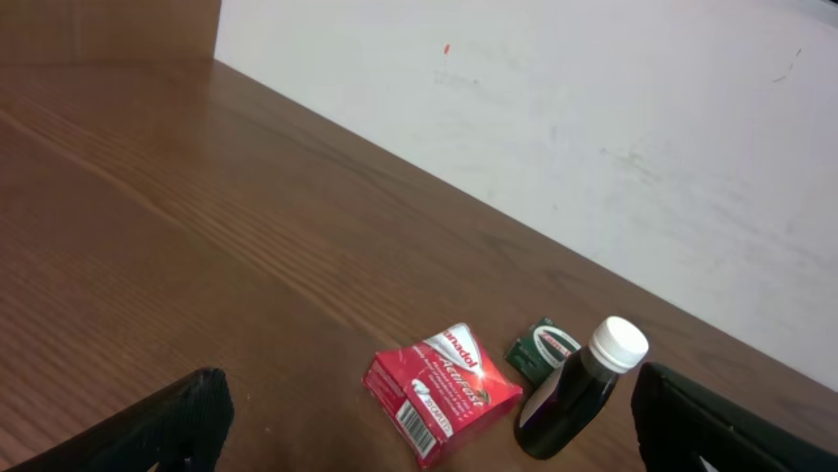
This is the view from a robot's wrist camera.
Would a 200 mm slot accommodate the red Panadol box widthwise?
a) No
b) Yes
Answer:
b)
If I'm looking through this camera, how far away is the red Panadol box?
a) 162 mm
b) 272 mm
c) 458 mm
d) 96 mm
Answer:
b)
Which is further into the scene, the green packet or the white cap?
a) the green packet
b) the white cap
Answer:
a)
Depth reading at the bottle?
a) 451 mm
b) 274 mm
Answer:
b)
